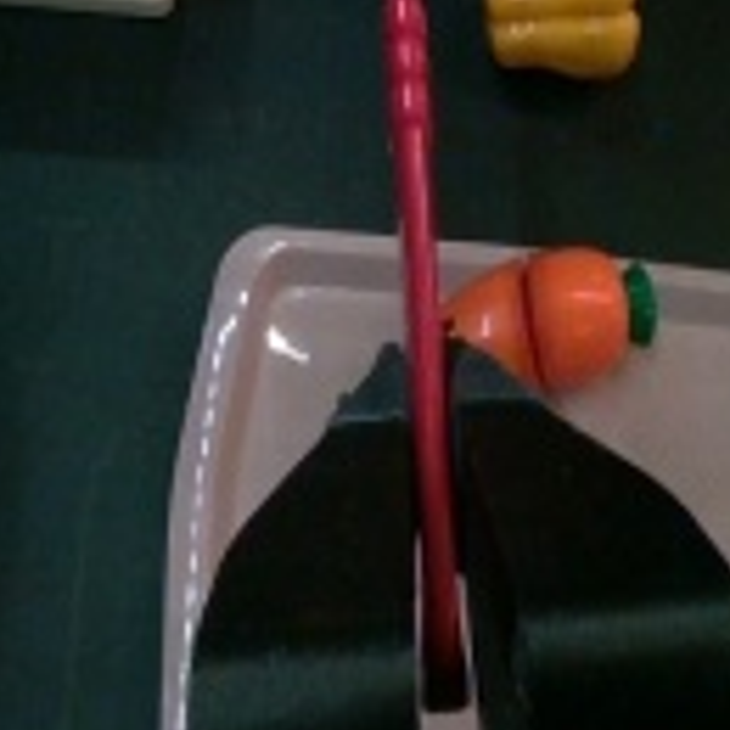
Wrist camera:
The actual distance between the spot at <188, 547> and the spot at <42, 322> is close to 0.08 metres.
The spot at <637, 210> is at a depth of 0.33 metres.
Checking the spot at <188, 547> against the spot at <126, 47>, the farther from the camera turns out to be the spot at <126, 47>.
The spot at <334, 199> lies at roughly 0.33 metres from the camera.
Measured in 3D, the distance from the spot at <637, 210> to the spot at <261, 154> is 0.15 metres.
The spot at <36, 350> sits 0.30 metres from the camera.
